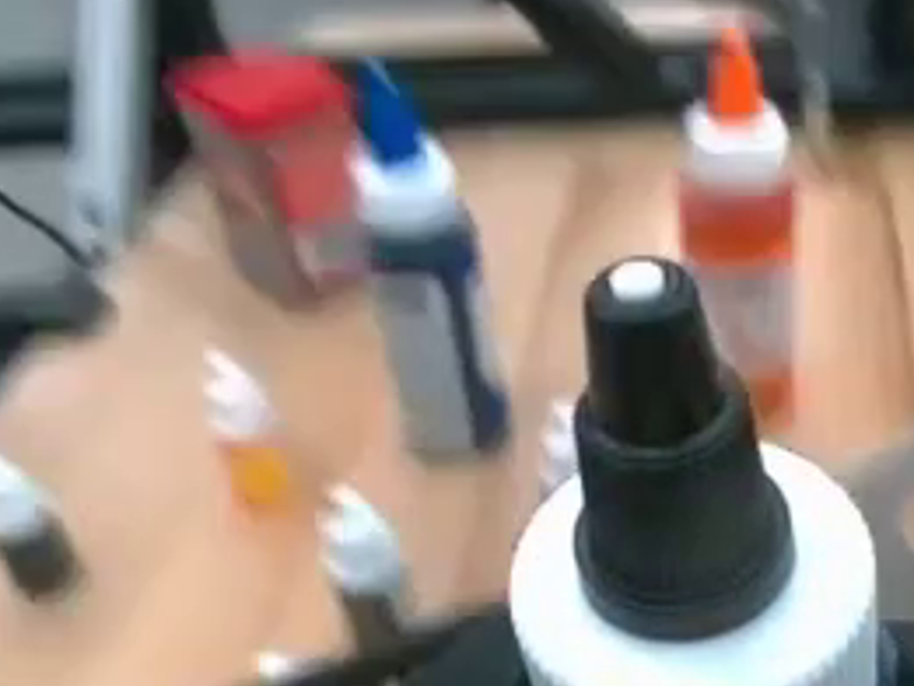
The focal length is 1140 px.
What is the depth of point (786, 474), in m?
0.090
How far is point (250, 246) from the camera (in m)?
0.441
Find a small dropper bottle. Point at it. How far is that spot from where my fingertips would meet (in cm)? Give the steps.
Where the fingertips would meet: at (726, 664), depth ≈ 10.9 cm
Small dropper bottle: at (246, 425), depth ≈ 33.5 cm
Forward = object depth − fingertip depth = 33.5 − 10.9 = 22.6 cm
Right of the fingertips ≈ -12.0 cm
Down from the fingertips ≈ -3.2 cm
Total distance = √(forward² + right² + down²) = √(22.6² + (-12.0)² + (-3.2)²) = 25.8 cm
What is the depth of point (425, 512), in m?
0.343
